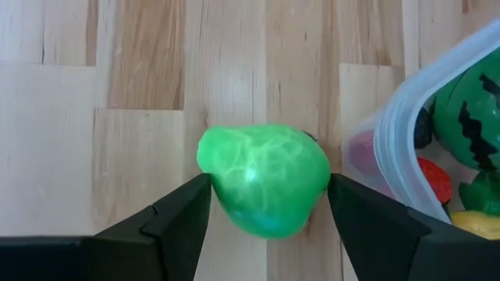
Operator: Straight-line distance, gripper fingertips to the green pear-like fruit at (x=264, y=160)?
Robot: Approximately 2.0 cm.
